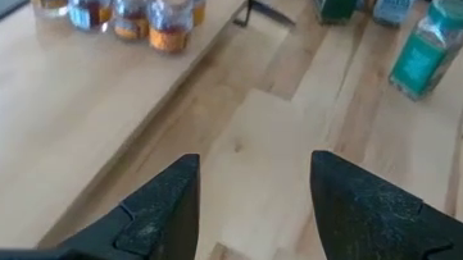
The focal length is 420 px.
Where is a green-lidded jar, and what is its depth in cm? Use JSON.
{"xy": [439, 32], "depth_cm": 41.6}
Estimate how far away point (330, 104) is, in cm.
45.1
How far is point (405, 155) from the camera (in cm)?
40.9
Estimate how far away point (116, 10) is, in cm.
39.6
